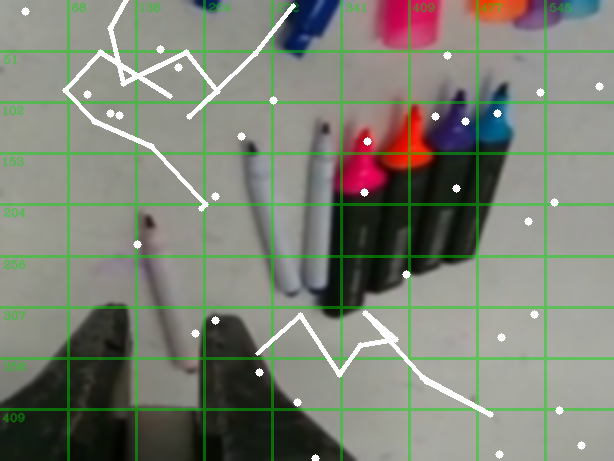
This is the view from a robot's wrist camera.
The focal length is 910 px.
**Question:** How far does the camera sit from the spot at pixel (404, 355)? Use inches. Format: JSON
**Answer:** {"answer_in": 20.5}

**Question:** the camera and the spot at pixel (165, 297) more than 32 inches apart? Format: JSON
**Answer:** {"answer": false}

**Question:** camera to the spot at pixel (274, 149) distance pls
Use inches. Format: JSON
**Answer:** {"answer_in": 15.1}

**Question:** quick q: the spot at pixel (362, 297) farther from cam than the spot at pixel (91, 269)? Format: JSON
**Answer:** {"answer": true}

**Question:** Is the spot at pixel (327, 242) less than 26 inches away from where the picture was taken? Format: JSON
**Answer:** {"answer": true}

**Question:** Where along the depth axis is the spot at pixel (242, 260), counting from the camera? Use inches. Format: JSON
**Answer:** {"answer_in": 15.8}

